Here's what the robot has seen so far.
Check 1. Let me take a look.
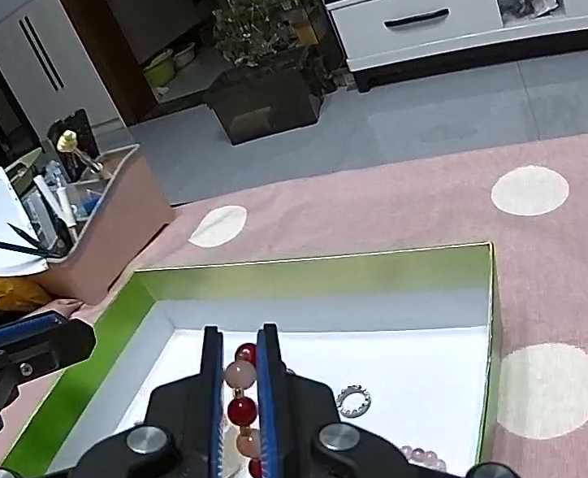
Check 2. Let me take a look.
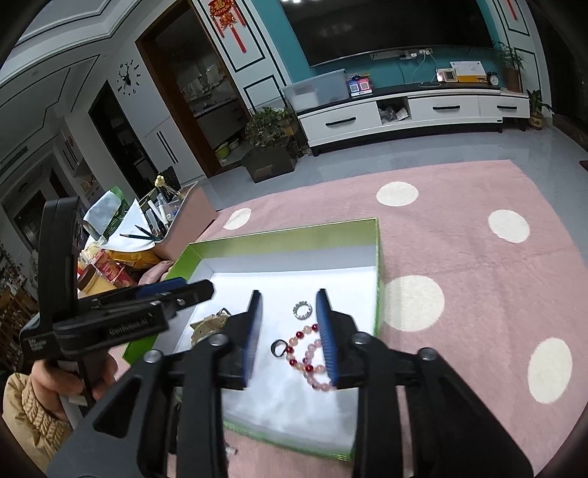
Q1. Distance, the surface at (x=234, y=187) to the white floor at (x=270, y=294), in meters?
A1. 1.83 meters.

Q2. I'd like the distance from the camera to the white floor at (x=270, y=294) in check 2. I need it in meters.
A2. 0.29 meters.

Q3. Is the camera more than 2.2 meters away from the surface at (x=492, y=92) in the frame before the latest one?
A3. No.

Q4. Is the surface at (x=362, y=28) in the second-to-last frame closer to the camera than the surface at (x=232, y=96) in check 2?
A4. Yes.

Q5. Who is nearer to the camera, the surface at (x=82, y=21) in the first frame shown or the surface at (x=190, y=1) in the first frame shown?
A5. The surface at (x=82, y=21) in the first frame shown.

